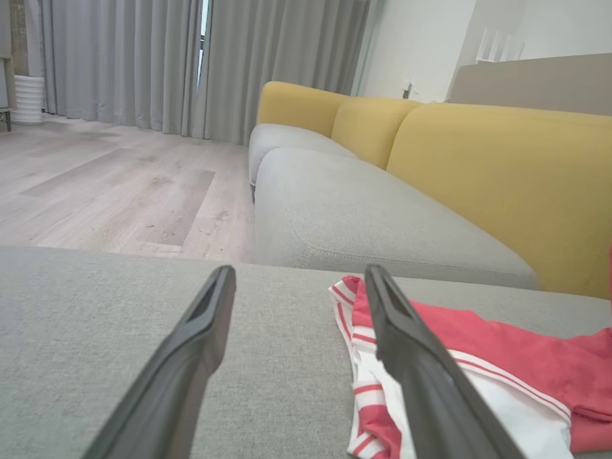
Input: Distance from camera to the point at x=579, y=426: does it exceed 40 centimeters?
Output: No
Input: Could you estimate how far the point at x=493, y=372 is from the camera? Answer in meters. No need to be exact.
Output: 0.23 meters
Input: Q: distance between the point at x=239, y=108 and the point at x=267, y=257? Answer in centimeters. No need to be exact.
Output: 308 centimeters
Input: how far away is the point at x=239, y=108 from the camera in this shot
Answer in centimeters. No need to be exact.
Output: 344 centimeters
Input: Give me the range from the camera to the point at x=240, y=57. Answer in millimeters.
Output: 3276 millimeters
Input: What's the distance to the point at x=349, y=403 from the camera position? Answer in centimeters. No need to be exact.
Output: 21 centimeters
